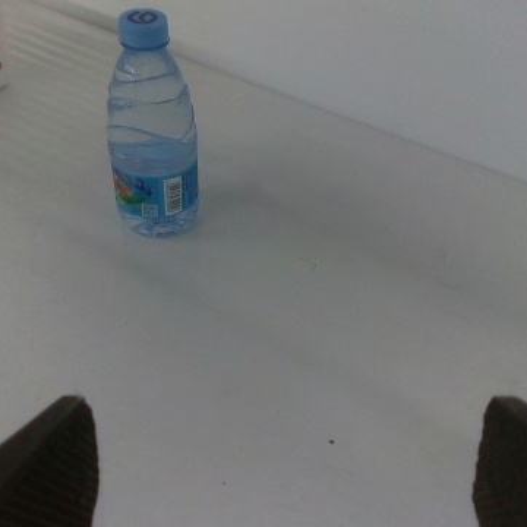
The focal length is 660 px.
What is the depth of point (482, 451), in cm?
11.6
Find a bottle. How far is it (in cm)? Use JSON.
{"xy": [150, 111], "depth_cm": 44.7}
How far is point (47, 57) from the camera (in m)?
0.73
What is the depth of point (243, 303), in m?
0.48
